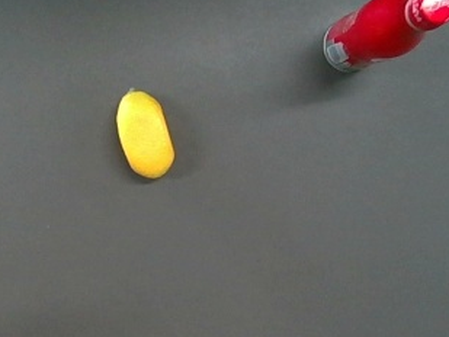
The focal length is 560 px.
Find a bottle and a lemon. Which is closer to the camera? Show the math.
Bottle: at (391, 23), depth ≈ 41.7 cm
Lemon: at (146, 143), depth ≈ 52.7 cm
Compare the depths: 41.7 < 52.7
Closer: bottle
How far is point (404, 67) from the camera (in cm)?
56.7
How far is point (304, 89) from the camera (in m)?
0.57
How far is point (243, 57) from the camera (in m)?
0.56
